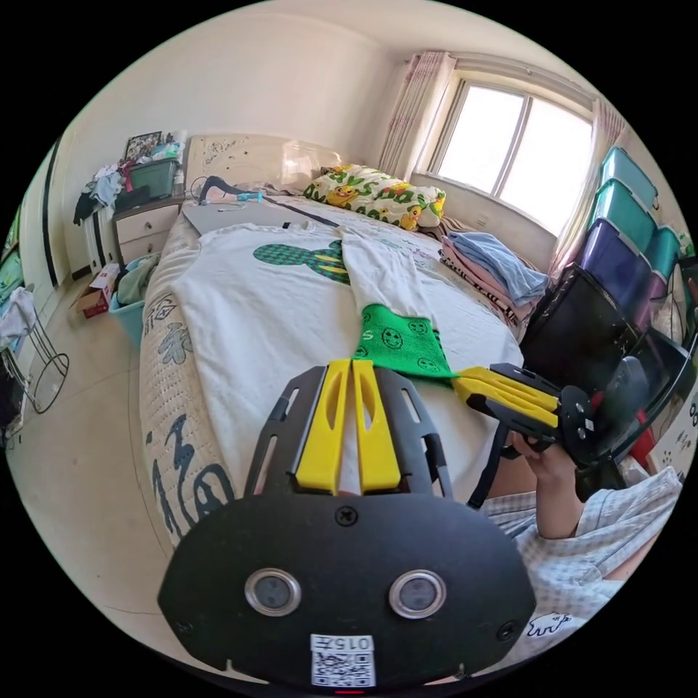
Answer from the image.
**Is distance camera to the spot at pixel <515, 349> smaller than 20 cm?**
nope

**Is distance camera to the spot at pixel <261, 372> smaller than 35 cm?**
yep

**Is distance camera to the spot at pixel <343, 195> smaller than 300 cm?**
yep

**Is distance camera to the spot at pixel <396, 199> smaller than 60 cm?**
nope

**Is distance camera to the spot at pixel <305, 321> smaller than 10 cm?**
nope

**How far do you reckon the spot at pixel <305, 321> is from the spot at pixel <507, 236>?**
230 cm

